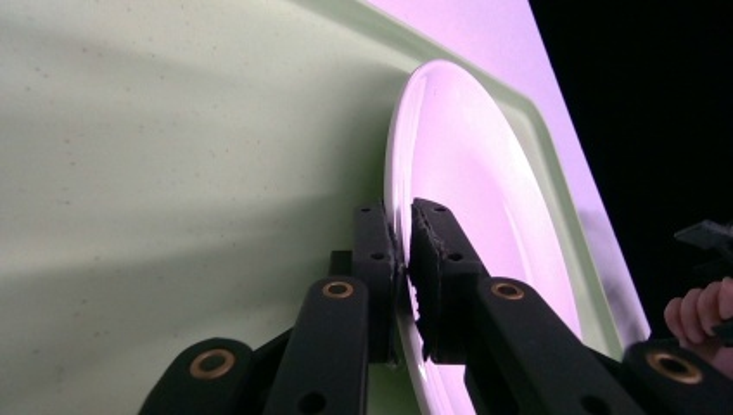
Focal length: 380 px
tray in frame:
yes
plate pixel:
(483, 189)
